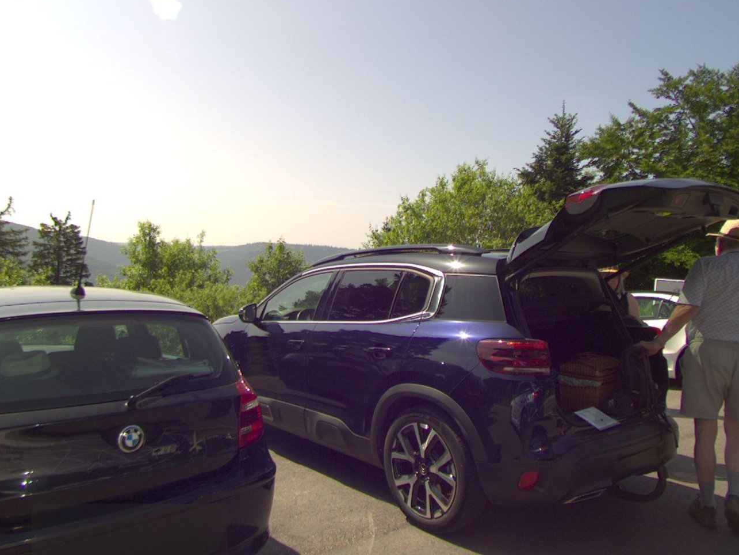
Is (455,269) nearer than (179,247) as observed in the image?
Yes

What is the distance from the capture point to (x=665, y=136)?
22252 millimetres

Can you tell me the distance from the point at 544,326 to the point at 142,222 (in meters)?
15.4

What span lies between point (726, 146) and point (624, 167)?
10.0ft

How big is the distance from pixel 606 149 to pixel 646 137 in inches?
78.4

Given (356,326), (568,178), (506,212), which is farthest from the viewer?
(568,178)

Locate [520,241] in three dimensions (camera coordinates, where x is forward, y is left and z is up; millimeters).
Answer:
(3388, -857, 200)

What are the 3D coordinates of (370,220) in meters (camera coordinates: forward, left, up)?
(23.11, 0.01, 2.22)

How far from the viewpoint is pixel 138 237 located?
17116 mm

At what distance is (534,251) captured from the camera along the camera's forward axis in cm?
341

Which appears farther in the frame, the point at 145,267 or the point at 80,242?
the point at 80,242

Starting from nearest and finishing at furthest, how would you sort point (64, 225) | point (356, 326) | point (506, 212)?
point (356, 326), point (506, 212), point (64, 225)

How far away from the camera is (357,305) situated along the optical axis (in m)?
4.30

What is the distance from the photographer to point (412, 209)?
22.0 meters

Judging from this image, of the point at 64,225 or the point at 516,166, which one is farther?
the point at 64,225

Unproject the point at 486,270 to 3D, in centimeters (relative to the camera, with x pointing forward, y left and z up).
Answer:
(345, -68, 4)

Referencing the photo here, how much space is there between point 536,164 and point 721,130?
21.5 ft

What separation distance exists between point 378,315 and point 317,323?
1.57 feet

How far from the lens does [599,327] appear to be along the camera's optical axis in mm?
4158

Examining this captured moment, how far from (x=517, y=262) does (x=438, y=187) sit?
699 inches

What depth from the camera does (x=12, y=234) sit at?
55.3 m

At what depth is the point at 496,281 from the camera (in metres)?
3.52

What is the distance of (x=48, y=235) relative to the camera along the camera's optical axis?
56196 mm
